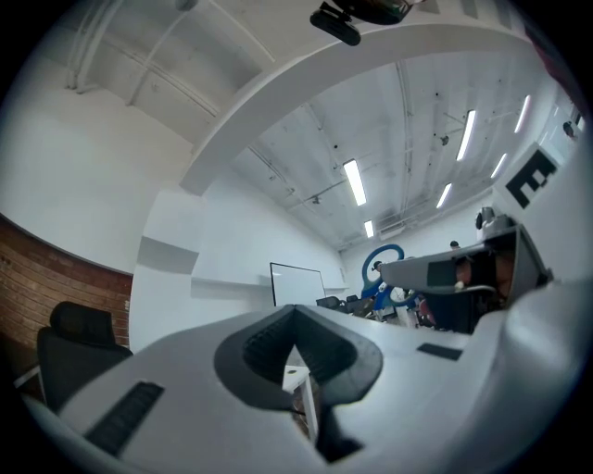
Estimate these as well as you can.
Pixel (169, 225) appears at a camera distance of 747 millimetres.
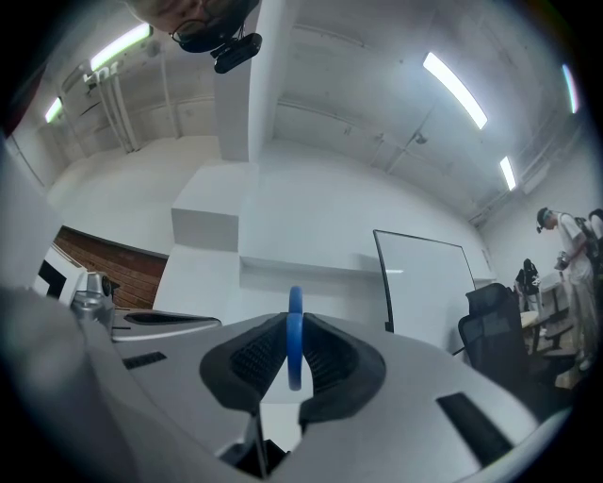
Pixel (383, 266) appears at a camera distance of 758 millimetres.
